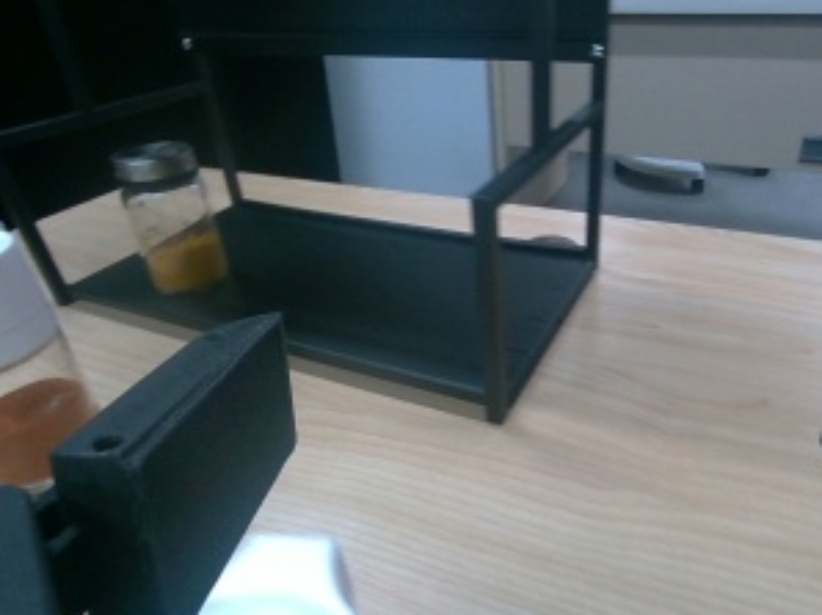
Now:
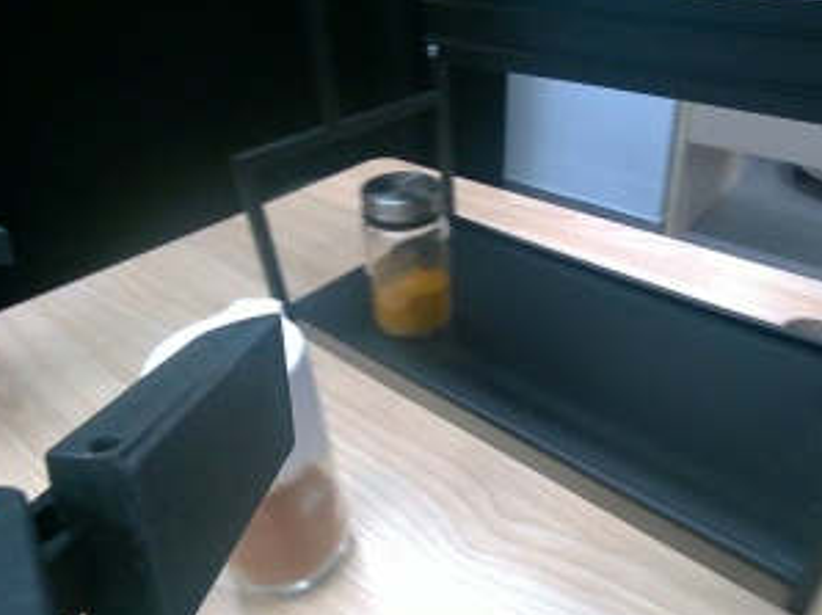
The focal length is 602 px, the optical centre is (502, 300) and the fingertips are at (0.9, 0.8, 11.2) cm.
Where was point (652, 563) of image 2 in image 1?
[385, 413]
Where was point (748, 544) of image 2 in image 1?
[464, 381]
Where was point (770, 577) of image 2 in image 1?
[474, 402]
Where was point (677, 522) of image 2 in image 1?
[403, 380]
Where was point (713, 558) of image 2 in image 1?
[433, 399]
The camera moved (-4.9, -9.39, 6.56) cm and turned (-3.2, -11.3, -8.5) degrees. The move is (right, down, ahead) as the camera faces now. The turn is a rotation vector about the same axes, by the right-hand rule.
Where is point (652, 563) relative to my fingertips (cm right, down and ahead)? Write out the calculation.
Match in image 1: (385, 413)
Lens distortion: small
Corrected for the turn = (385, 413) rotated by (3.2, 11.3, 8.5) degrees = (493, 367)
Shift in y = 367 − 563 = -196 px
Pixels from centre = 367 − 300 = 67 px
Depth = (focal length × move down − pixels from centre × move ahead) ÷ shift = (602 × (-9.39) − 67 × 6.56) ÷ (-196) = (-5652.78 − 439.52) ÷ (-196) = -6092.3 ÷ (-196) = 31.1 cm
Right of the camera = (x − centre x) × depth ÷ focal length = (652 − 502) × 31.1 ÷ 602 = 7.7 cm
Down from the camera = (y − centre y) × depth ÷ focal length = (563 − 300) × 31.1 ÷ 602 = 13.6 cm
From the fingertips = (right, down, depth) − fingertips = (7.7, 13.6, 31.1) − (0.9, 0.8, 11.2) = (6.8, 12.8, 19.9) cm
Would the fingertips close on that exact spot? no
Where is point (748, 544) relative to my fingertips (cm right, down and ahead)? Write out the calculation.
Match in image 1: (464, 381)
Lens distortion: small
Corrected for the turn = (464, 381) rotated by (3.2, 11.3, 8.5) degrees = (574, 350)
Shift in y = 350 − 544 = -194 px
Pixels from centre = 350 − 300 = 50 px
Depth = (focal length × move down − pixels from centre × move ahead) ÷ shift = (602 × (-9.39) − 50 × 6.56) ÷ (-194) = (-5652.78 − 328) ÷ (-194) = -5980.78 ÷ (-194) = 30.8 cm
Right of the camera ≈ 12.7 cm
Down from the camera ≈ 12.6 cm
From the fingertips = (right, down, depth) − fingertips = (12.7, 12.6, 30.8) − (0.9, 0.8, 11.2) = (11.8, 11.8, 19.6) cm
Would the fingertips close on that exact spot? no
